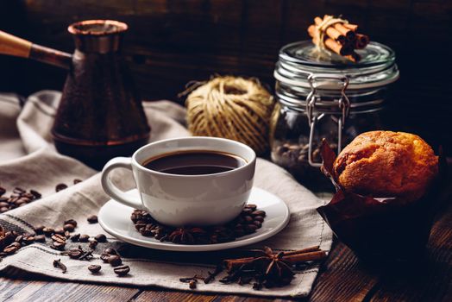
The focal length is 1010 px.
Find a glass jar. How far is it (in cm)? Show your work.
Position in the image: (325, 103)
Opposite edges: (277, 163), (377, 44)
Apparent size = sqrt((377 - 277)**2 + (163 - 44)**2) = 155 px
True size ~ 14.1 cm
Distance = focal length * true size / apparent size = 1010 * 14.1 / 155 = 91.9 cm
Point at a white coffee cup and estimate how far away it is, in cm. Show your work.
Position in the image: (186, 188)
Opposite edges: (102, 183), (252, 185)
Apparent size = sqrt((252 - 102)**2 + (185 - 183)**2) = 150 px
True size ~ 11.8 cm
Distance = focal length * true size / apparent size = 1010 * 11.8 / 150 = 79.5 cm
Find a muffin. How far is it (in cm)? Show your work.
Position in the image: (386, 166)
Opposite edges: (333, 166), (437, 166)
Apparent size = 437 - 333 = 104 px
True size ~ 7.7 cm
Distance = focal length * true size / apparent size = 1010 * 7.7 / 104 = 74.8 cm
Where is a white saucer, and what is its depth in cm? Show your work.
Position in the image: (128, 232)
Opposite edges: (102, 227), (288, 220)
Apparent size = sqrt((288 - 102)**2 + (227 - 220)**2) = 186 px
True size ~ 15.1 cm
Distance = focal length * true size / apparent size = 1010 * 15.1 / 186 = 82.0 cm
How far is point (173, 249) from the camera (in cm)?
76.0
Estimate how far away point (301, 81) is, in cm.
91.4
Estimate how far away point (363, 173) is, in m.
0.748
